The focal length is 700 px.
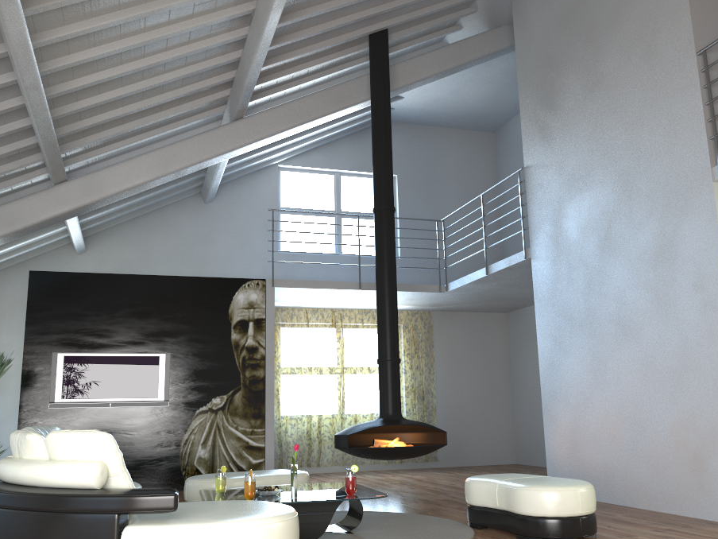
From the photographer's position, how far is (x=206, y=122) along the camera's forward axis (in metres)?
8.29

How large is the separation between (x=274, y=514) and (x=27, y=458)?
1340 millimetres

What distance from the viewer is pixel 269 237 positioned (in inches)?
437

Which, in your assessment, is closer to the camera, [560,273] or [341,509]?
[341,509]

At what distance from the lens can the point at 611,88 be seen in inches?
259

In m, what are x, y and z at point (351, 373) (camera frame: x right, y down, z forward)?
(-0.17, 2.40, 16.28)

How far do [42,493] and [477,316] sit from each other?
9351 mm

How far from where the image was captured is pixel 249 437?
28.7ft

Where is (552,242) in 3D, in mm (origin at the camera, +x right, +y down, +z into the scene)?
(2031, -287, 7401)

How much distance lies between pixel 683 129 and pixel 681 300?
137 centimetres

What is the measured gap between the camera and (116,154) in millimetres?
7898

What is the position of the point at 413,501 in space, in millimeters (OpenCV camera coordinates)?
(529, 2251, 6850)

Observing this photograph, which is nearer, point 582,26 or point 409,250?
point 582,26

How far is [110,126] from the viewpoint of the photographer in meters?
7.10

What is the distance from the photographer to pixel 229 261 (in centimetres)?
1082

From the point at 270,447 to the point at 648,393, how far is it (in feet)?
15.4

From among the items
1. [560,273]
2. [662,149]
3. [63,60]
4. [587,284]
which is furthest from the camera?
[560,273]

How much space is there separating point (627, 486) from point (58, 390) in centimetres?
617

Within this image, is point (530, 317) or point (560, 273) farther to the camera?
point (530, 317)

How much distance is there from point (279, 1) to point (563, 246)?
3670mm

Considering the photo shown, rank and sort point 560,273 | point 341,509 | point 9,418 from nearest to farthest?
1. point 341,509
2. point 560,273
3. point 9,418

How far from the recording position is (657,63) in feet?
19.6

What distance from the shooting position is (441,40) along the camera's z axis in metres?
9.56
